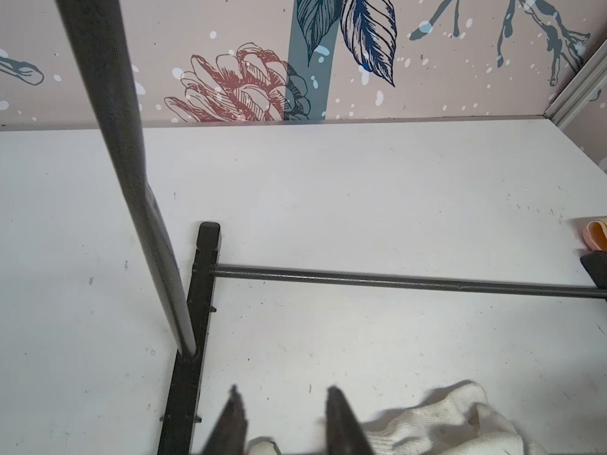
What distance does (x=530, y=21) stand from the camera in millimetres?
625

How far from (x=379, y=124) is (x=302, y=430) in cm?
51.6

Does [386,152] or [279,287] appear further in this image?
[386,152]

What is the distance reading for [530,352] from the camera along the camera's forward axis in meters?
0.397

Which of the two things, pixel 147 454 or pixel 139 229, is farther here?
pixel 147 454

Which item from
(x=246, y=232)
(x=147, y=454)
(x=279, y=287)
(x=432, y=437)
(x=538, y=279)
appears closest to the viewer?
(x=147, y=454)

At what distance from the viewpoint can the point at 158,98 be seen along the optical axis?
529 millimetres

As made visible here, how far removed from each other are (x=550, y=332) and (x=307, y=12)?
55.4 centimetres

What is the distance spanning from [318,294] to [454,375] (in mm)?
173

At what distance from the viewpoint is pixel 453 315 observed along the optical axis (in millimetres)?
407

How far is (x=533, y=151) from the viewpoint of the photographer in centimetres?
65.5

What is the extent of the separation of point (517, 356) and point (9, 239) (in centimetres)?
63.2

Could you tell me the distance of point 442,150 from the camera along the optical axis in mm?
609

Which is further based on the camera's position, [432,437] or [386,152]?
[386,152]

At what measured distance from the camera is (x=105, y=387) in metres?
0.291

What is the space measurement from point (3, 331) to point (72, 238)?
0.376 ft

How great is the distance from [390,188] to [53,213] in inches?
19.48

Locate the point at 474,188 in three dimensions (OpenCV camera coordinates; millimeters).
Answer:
(293, -64, 559)

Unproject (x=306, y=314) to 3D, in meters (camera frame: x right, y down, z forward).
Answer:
(0.003, 0.098, 0.372)

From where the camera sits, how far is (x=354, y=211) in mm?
481

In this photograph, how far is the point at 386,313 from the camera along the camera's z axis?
392 mm

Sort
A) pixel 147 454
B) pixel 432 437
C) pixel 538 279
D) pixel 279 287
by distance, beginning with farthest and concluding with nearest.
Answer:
pixel 538 279 → pixel 279 287 → pixel 432 437 → pixel 147 454

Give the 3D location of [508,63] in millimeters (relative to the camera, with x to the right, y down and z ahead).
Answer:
(426, -321, 679)
